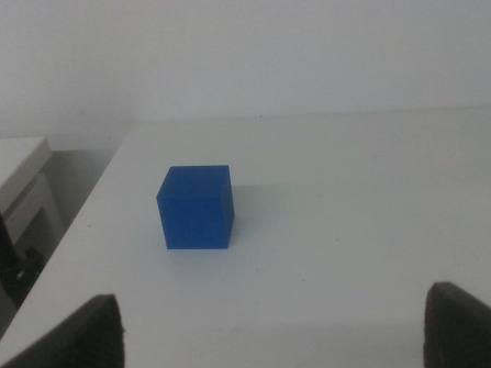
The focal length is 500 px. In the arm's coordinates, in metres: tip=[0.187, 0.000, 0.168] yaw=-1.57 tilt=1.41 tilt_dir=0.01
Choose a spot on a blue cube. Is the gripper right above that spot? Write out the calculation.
Blue cube: at (194, 207)
Spot straight below the gripper: below the image
Error right in the image: about -0.058 m
Error up in the image: about 0.228 m
Image right, in the arm's axes = (cos(yaw), sin(yaw)) = (cos(-1.57), sin(-1.57)) = (0.001, -1.000)
Image up, in the arm's axes = (-sin(yaw), cos(yaw)) = (1.000, 0.001)
Move = error right * image right + error up * image up = -0.058 * (0.001, -1.000) + 0.228 * (1.000, 0.001) = (0.228, 0.058) m
Target = tip + move = (0.187, 0.000) + (0.228, 0.058) = (0.415, 0.058) m
Distance to move = sqrt(0.228^2 + 0.058^2) = 0.235 m
Lined up (within 0.02 m)? 0.235 >= 0.02, so no
